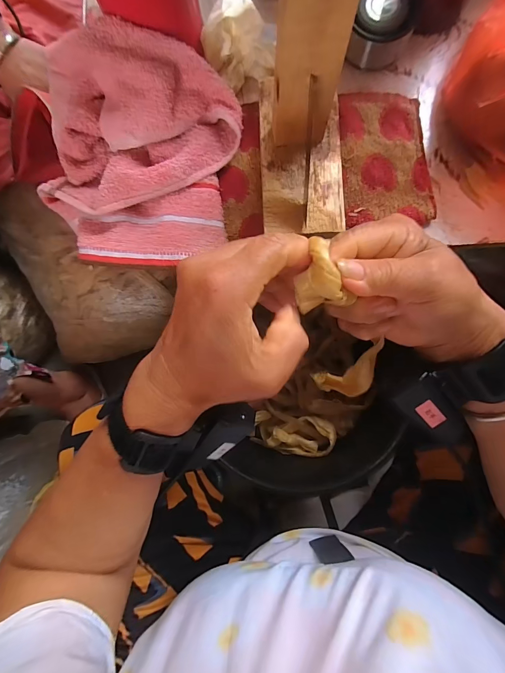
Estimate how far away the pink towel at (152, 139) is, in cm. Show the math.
Opposite edges: (114, 15), (114, 263)
Actual span ≈ 21.3 cm
Span in the image = 263 - 15 = 248 px
Focal length ≈ 320 px
Depth = focal length · actual span / span in the image = 320 · 21.3 / 248 = 27.5 cm
